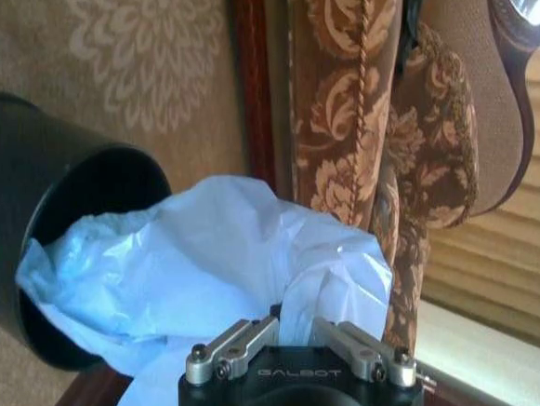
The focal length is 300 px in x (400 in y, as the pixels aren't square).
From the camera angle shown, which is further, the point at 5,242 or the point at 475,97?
the point at 475,97

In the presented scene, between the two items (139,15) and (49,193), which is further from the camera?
(139,15)

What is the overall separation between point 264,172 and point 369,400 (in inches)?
34.85

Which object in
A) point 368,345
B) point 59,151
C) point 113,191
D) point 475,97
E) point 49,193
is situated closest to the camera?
point 368,345

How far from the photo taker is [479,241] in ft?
7.979

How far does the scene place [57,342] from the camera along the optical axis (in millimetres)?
341

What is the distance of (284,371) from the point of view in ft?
0.438

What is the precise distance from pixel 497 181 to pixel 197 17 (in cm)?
162.4

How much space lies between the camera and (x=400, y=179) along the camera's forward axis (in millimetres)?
1407

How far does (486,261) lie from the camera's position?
2475 millimetres

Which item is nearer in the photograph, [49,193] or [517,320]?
[49,193]

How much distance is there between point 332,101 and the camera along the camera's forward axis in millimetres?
697

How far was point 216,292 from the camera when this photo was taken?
0.210m

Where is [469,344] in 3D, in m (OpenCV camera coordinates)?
(1.576, 0.833, 2.327)

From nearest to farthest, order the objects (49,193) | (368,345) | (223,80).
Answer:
(368,345)
(49,193)
(223,80)

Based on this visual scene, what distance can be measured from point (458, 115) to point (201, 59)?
3.462 feet

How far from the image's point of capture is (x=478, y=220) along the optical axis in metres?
2.350

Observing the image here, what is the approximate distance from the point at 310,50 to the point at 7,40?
0.520 m

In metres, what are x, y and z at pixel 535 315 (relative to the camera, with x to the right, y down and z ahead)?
(2.208, 0.697, 2.448)

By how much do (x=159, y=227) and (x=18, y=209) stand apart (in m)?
0.169

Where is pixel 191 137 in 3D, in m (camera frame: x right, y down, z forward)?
(-0.215, -0.135, 0.840)

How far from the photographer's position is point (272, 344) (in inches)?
6.39

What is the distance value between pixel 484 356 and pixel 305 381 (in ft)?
9.136
